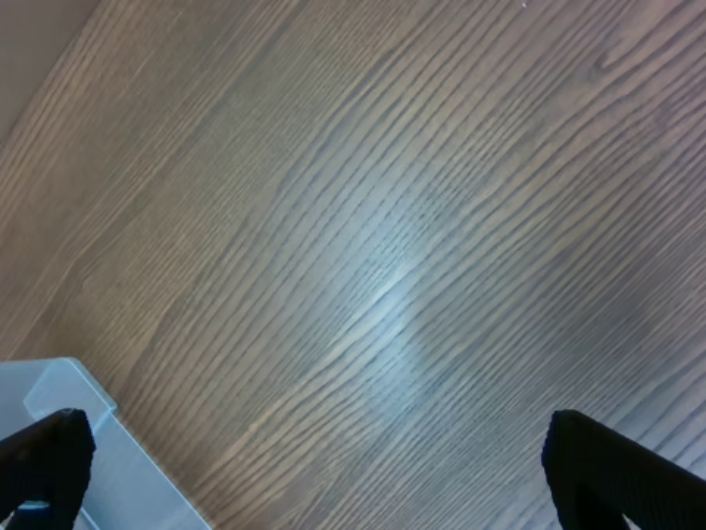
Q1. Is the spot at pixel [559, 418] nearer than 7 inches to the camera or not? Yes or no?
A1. yes

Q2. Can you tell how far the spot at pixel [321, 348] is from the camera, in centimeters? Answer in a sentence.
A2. The spot at pixel [321, 348] has a depth from the camera of 36.8 centimeters.

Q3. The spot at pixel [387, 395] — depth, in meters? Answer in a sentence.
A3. Along the camera's viewing axis, the spot at pixel [387, 395] is 0.356 meters out.

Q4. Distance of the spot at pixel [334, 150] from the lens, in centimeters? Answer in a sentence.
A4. Measured from the camera, the spot at pixel [334, 150] is 36.8 centimeters away.

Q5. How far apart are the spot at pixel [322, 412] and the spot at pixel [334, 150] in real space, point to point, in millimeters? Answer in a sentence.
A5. The segment joining the spot at pixel [322, 412] and the spot at pixel [334, 150] has a length of 202 millimeters.

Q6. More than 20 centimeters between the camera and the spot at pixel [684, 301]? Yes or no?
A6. yes

